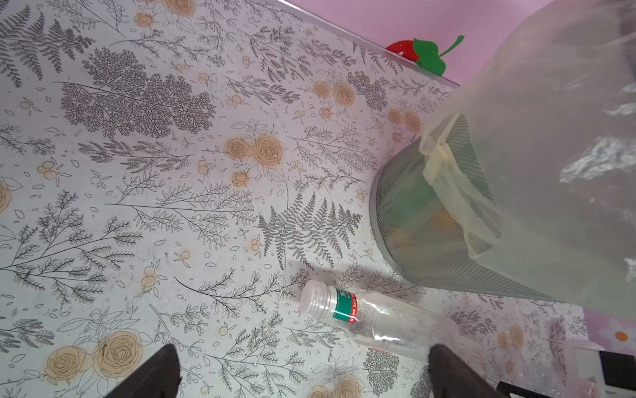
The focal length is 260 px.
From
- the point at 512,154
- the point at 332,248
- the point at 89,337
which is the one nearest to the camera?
the point at 512,154

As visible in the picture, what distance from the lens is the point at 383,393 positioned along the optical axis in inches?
13.12

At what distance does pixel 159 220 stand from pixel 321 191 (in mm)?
203

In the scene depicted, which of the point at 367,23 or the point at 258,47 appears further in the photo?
the point at 367,23

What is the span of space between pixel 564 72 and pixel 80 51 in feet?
1.436

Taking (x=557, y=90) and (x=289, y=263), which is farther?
(x=289, y=263)

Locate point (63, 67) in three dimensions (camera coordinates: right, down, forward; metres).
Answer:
(-0.276, -0.133, 0.273)

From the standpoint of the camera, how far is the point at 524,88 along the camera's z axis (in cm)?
17.1

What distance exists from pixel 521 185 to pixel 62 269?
0.384 m

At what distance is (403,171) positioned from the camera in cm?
34.0

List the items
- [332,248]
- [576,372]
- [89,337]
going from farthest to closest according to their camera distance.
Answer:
[576,372] → [332,248] → [89,337]

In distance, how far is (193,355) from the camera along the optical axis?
0.258m

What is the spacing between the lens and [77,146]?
261mm

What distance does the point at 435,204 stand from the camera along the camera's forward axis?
28.0 cm

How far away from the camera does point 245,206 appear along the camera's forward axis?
1.040 feet

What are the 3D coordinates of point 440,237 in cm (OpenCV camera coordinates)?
(13.4, 4.0, 28.7)

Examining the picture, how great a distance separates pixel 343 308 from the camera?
0.943ft

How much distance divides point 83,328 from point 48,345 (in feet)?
0.086

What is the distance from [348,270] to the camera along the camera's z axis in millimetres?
354

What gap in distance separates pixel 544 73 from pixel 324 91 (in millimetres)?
290

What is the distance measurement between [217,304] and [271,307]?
0.061 m

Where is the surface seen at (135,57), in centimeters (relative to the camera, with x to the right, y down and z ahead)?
(-22.0, -15.9, 30.6)

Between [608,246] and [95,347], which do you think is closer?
[608,246]
